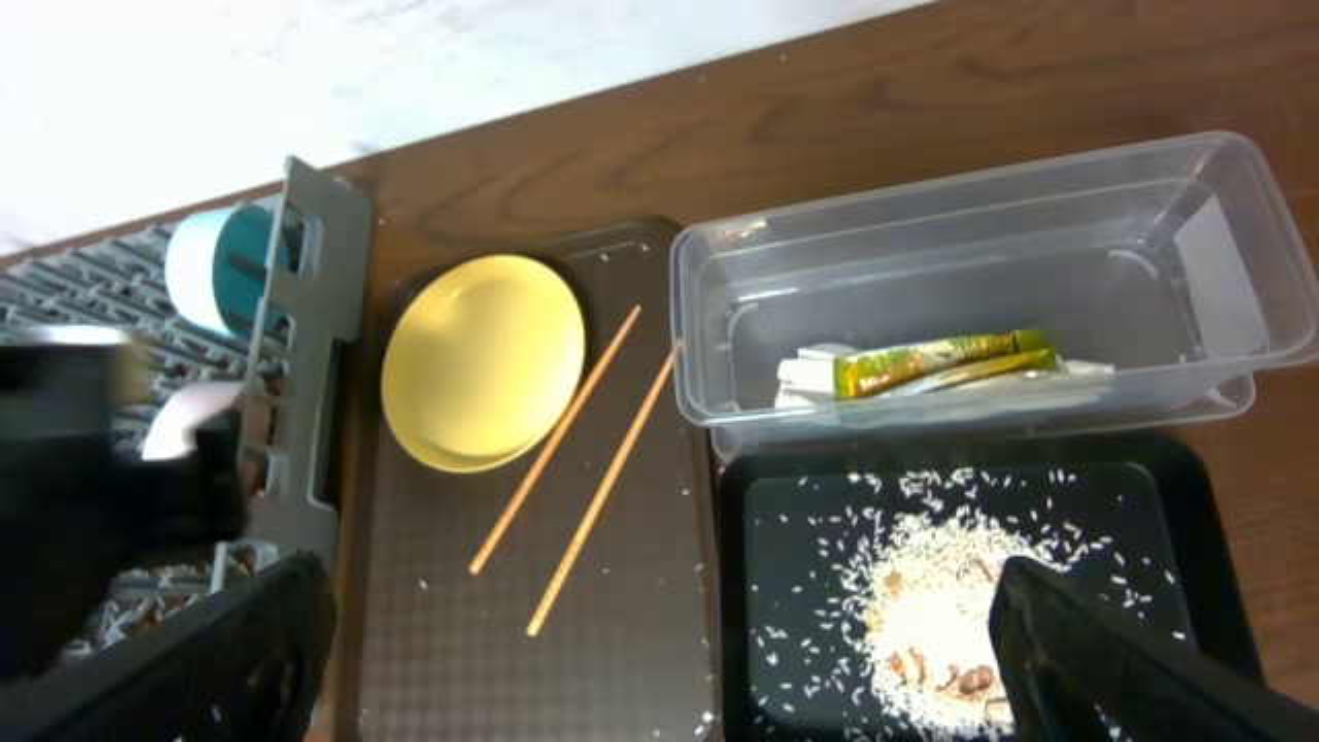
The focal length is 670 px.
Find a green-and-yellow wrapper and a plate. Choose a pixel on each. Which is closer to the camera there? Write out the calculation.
Green-and-yellow wrapper: at (872, 372), depth ≈ 42.8 cm
Plate: at (487, 343), depth ≈ 56.8 cm
Comparison: 42.8 < 56.8
Closer: green-and-yellow wrapper
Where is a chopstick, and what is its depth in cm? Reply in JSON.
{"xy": [606, 357], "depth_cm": 53.0}
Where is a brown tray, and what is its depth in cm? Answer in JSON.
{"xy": [602, 681], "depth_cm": 44.8}
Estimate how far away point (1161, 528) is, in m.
0.381
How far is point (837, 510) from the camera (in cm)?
44.0
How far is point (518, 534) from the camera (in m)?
0.503
